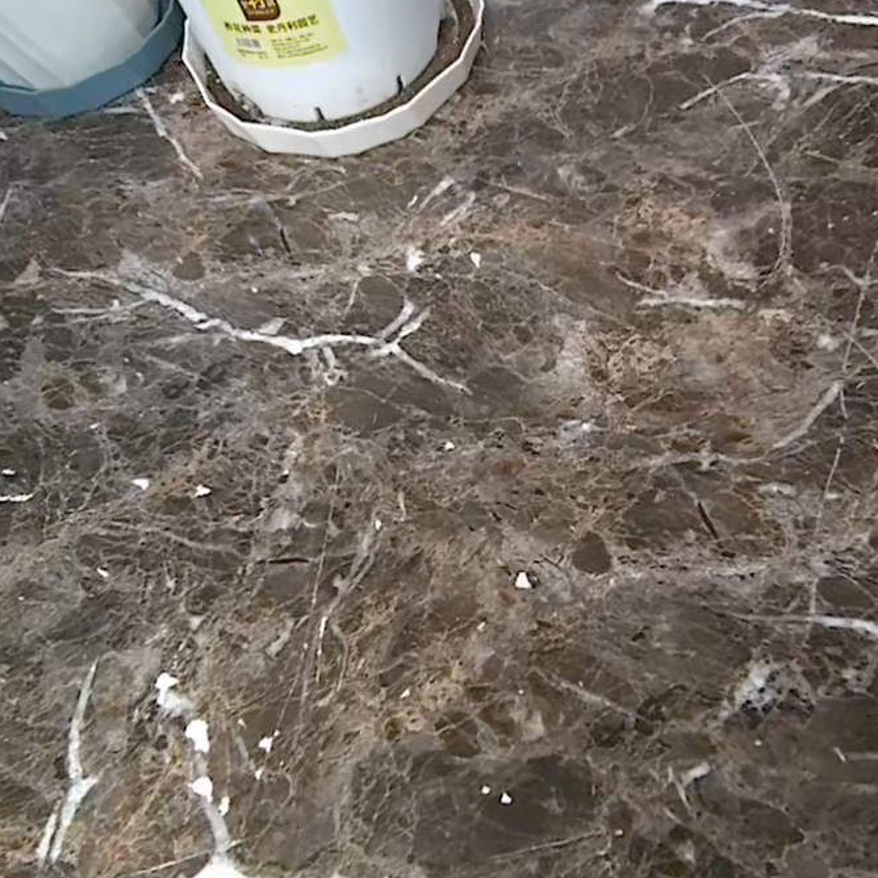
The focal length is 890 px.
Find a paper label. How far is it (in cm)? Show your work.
Location: (271, 7)
Edge pixels: (211, 18), (333, 10)
Size in the image = sqrt((333 - 211)**2 + (18 - 10)**2) = 122 px
True size ~ 5.9 cm
Depth = focal length * true size / size in the image = 890 * 5.9 / 122 = 43.0 cm
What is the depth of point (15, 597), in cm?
37.7
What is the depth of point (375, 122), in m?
0.449
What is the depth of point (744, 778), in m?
0.322
